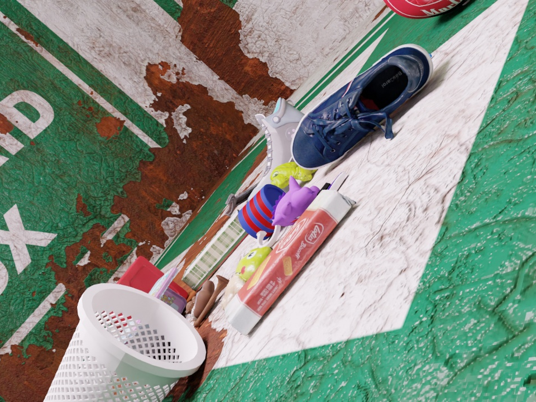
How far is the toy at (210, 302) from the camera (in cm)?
92.9
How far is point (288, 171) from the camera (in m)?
1.021
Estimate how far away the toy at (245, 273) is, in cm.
78.6
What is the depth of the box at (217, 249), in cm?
120.2
